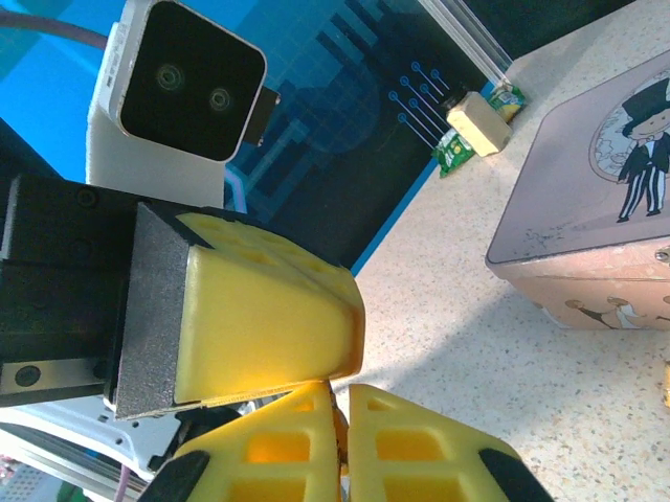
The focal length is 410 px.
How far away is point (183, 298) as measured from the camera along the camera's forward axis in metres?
0.087

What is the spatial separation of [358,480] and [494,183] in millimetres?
535

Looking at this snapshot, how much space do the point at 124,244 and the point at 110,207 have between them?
12 mm

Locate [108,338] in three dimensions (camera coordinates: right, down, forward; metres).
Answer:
(-0.071, 0.026, 0.127)

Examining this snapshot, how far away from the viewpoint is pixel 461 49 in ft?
2.625

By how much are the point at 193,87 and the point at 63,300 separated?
2.99 inches

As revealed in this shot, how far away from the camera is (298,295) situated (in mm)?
86

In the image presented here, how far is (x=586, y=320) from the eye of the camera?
0.287m

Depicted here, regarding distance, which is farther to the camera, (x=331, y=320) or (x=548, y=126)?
(x=548, y=126)

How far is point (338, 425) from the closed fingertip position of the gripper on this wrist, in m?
0.018

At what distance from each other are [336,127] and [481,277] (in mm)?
432

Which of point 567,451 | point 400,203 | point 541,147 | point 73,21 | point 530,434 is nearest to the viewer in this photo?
point 567,451

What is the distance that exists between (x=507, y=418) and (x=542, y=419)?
1.12 inches

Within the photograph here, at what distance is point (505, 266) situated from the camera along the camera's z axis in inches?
10.88

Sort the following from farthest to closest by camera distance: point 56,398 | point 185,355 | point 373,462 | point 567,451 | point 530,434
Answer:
point 530,434 → point 567,451 → point 56,398 → point 185,355 → point 373,462

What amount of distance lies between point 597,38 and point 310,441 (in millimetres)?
698

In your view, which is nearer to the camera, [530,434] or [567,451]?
[567,451]

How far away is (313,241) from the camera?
2.486 ft

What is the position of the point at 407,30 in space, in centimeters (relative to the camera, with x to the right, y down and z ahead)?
(13.4, -42.1, 76.3)

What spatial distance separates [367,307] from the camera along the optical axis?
1.962ft

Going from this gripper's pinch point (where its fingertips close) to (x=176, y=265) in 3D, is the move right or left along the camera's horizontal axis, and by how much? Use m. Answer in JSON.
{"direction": "left", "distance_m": 0.037}

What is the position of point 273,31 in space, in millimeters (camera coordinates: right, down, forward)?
(-107, -381, 693)

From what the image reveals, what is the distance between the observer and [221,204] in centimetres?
15.6

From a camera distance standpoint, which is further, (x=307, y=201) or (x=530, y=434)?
(x=307, y=201)

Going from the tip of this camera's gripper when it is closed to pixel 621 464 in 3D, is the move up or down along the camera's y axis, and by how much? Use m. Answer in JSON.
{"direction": "down", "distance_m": 0.084}

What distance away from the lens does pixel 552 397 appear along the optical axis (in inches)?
11.25

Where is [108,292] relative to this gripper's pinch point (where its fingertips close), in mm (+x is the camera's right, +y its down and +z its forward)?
(-71, -23, 31)
